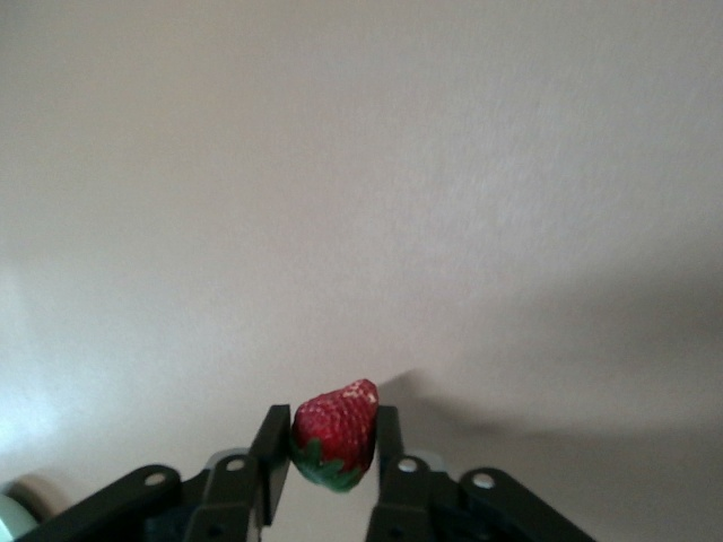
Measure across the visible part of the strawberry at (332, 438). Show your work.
Actual size ≈ 3.2 cm
Endpoints: (329, 488), (337, 389)
Size in pixels = √((337 - 329)² + (488 - 389)²) = 99 px
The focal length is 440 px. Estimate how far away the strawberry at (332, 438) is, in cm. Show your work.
Depth = focal length × actual size / size in pixels = 440 × 3.2 / 99 = 14.2 cm
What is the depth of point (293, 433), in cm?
14.6
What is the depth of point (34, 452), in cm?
35.1
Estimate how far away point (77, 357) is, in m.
0.31
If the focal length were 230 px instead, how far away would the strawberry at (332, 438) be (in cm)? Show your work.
Depth = focal length × actual size / size in pixels = 230 × 3.2 / 99 = 7.4 cm
